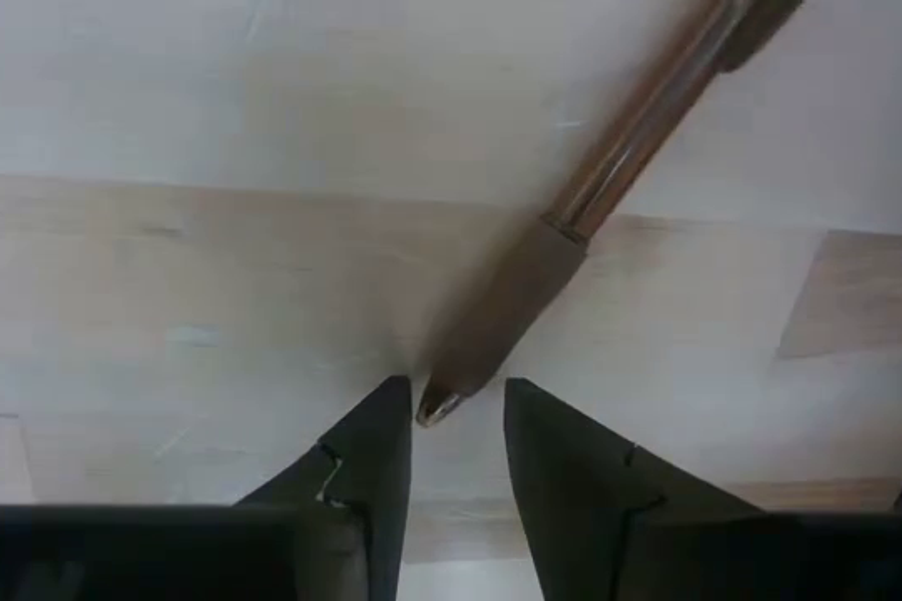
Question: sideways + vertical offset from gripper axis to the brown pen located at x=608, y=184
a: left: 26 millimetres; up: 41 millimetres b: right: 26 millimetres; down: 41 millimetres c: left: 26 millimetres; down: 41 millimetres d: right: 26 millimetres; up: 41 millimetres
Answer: d: right: 26 millimetres; up: 41 millimetres

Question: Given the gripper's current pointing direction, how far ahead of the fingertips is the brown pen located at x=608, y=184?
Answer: 5 millimetres

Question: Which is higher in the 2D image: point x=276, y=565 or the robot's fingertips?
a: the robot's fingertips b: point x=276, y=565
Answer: a: the robot's fingertips

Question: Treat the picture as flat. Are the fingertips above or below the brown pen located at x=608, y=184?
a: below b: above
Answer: a: below

